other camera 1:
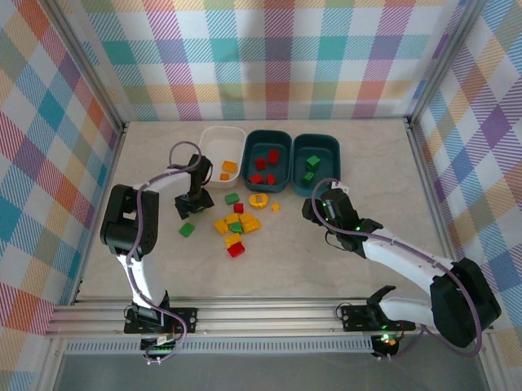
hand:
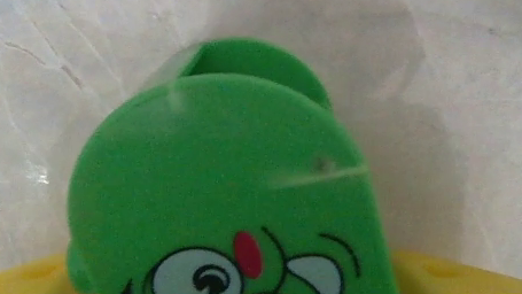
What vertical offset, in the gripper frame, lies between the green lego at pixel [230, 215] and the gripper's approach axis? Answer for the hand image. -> 0.029 m up
